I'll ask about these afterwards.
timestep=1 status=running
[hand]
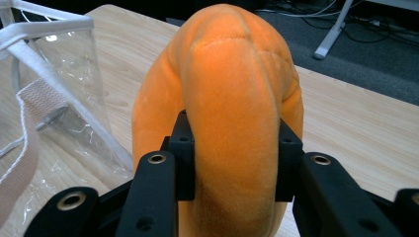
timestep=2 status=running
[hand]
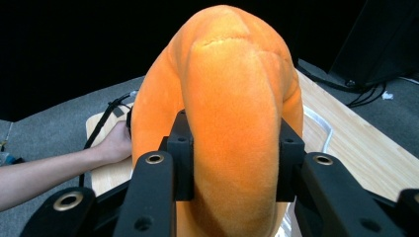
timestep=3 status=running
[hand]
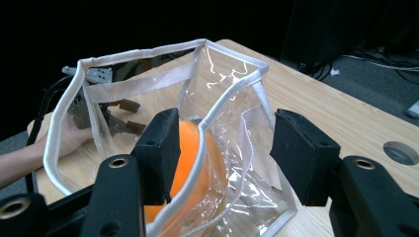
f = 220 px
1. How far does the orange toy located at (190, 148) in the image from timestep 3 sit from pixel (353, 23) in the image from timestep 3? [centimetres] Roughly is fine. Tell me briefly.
Roughly 177 cm in a straight line.
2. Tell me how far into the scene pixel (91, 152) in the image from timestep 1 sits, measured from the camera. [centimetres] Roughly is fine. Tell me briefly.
It's roughly 31 cm from the lens.
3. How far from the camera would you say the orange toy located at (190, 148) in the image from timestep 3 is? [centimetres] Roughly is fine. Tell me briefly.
I'd say 23 cm.
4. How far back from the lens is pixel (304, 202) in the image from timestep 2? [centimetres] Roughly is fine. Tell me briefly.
Roughly 7 cm from the viewpoint.
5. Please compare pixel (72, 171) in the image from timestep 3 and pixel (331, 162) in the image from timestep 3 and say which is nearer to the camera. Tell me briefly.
Pixel (331, 162) in the image from timestep 3 is nearer.
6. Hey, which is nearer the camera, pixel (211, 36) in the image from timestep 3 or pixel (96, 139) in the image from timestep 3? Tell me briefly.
Pixel (96, 139) in the image from timestep 3 is nearer.
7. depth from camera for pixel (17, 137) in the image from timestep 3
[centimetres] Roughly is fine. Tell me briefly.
It's about 136 cm away.
